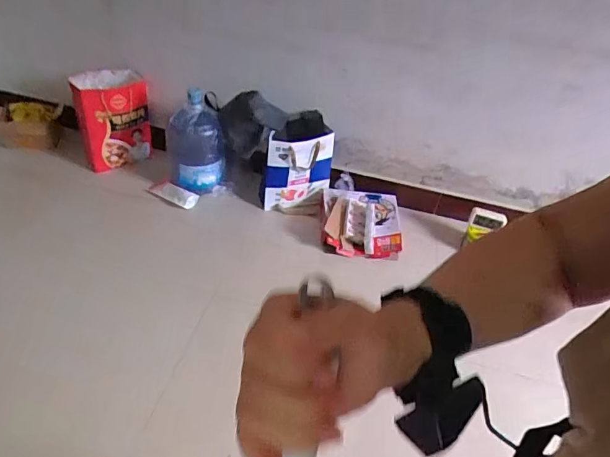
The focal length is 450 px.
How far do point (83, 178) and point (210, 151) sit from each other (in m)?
0.52

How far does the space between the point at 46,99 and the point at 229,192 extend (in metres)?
0.94

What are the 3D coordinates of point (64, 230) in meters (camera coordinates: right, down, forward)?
(-0.886, 0.008, 1.623)

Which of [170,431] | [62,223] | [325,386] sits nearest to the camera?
[325,386]

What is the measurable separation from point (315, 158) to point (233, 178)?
1.183 ft

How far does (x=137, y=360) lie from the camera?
1.48 metres

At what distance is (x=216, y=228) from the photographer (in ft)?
6.07

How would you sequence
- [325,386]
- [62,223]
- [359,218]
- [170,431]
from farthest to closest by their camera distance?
[359,218] > [62,223] > [170,431] > [325,386]

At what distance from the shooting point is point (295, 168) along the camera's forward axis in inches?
69.78

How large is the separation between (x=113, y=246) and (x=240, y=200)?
21.50 inches

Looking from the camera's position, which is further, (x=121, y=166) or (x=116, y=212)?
(x=121, y=166)

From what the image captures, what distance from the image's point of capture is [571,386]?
0.33 m

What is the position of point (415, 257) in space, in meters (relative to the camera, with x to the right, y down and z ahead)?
(0.460, 0.120, 1.874)

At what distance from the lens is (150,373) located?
1487 millimetres

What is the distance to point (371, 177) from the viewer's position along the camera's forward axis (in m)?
2.00

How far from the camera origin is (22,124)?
1793 millimetres

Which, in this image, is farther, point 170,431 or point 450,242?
point 450,242

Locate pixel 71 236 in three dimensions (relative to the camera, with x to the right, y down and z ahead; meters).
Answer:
(-0.860, 0.028, 1.622)

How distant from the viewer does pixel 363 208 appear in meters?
1.91

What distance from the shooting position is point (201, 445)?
143.8 centimetres

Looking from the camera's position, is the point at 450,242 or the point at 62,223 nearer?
the point at 62,223

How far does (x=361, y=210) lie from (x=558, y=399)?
4.867ft

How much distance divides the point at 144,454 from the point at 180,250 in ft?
2.44
